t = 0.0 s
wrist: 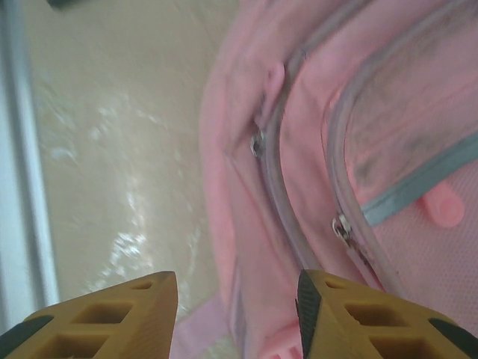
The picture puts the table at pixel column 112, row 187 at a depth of 204 millimeters.
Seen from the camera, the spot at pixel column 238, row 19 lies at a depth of 202 millimeters.
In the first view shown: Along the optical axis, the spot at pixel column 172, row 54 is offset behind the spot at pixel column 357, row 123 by 60 millimeters.
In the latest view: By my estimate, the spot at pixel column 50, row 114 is 206 millimeters from the camera.
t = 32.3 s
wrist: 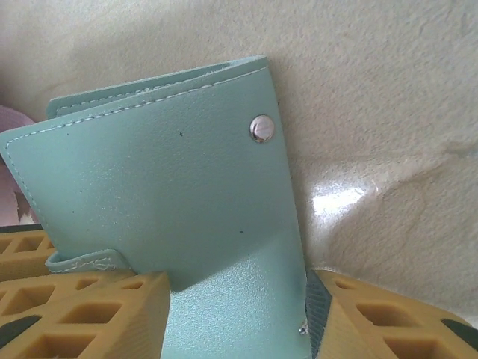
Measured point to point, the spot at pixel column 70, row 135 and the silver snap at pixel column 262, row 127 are 46 millimeters apart.
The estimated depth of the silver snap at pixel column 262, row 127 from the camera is 73 millimeters.
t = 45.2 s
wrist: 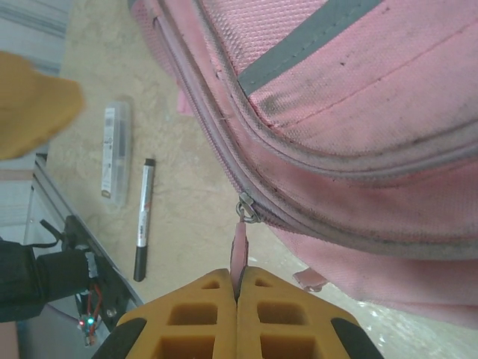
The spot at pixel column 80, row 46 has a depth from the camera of 454 millimeters.
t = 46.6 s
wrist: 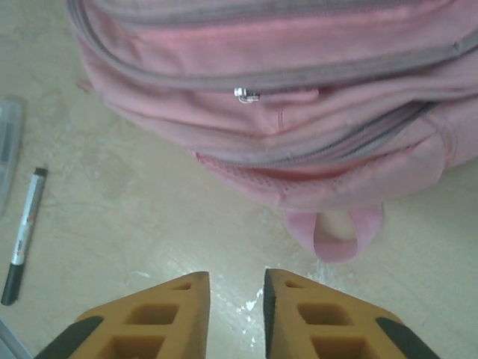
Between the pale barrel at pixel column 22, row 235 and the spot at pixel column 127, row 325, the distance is 310 millimeters.
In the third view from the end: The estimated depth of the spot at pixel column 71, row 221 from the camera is 78 millimeters.
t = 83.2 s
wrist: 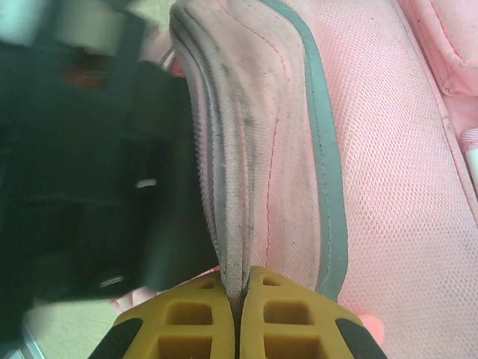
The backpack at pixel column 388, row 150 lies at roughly 176 millimeters from the camera.
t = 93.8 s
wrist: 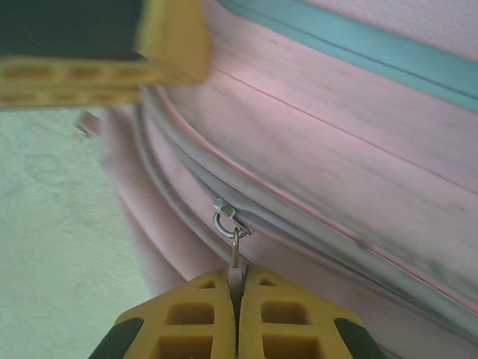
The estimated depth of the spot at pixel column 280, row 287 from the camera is 78 millimeters.
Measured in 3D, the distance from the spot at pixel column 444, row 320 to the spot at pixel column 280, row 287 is 56 millimeters.
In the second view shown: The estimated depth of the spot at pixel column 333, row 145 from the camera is 76 millimeters.
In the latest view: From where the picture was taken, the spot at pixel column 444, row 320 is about 90 millimeters away.
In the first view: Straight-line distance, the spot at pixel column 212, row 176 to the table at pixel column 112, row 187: 70 millimeters.
